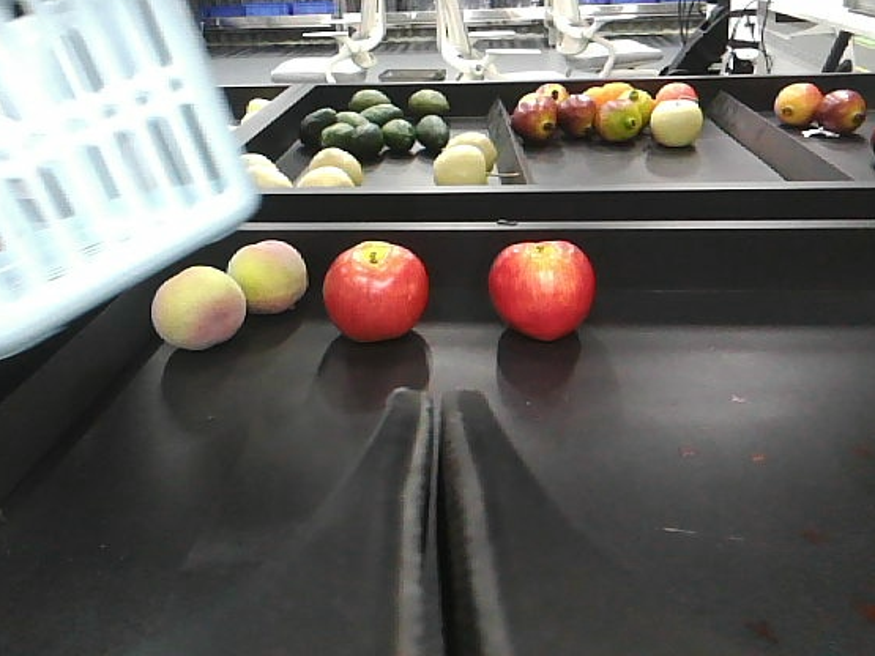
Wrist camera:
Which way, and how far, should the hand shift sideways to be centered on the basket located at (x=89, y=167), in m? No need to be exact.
left by 0.17
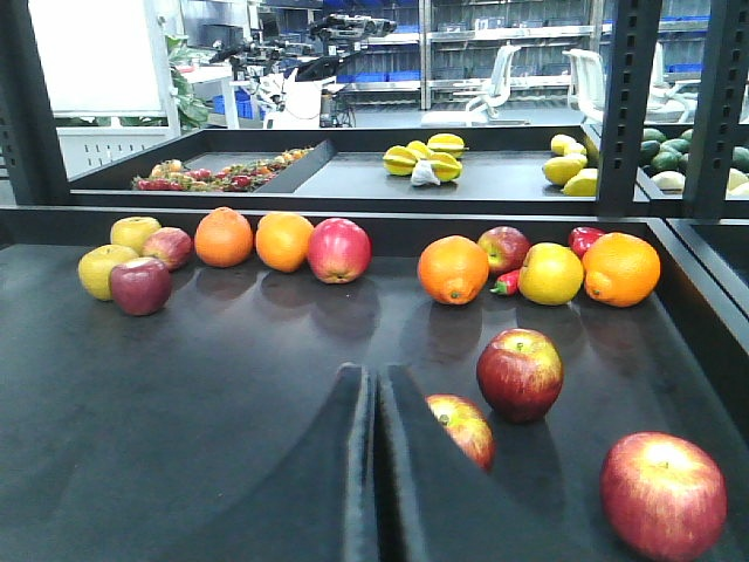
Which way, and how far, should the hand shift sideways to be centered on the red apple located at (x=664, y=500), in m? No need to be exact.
right by 0.19
